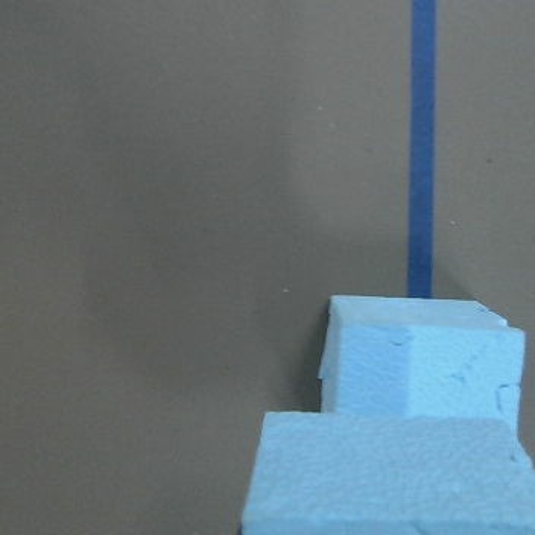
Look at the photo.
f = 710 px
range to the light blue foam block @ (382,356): 21.8 cm
